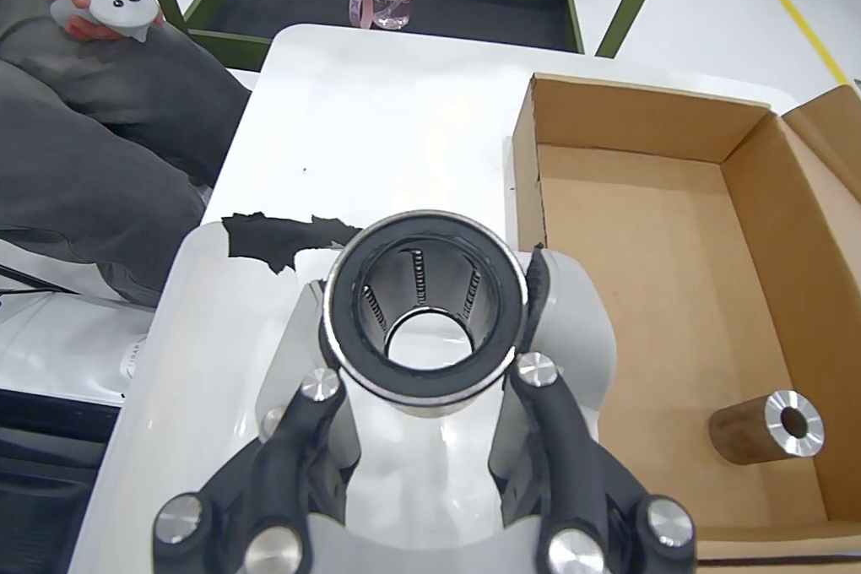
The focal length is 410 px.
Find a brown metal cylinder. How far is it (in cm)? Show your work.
Location: (773, 426)
Edges: (762, 396), (769, 461)
Apparent size = √((769 − 762)² + (461 − 396)²) = 65 px
Physical size ≈ 3.8 cm
Depth = focal length × physical size / apparent size = 410 × 3.8 / 65 = 24.0 cm
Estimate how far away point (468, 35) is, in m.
0.743
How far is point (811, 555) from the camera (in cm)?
17.9
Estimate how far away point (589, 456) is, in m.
0.073
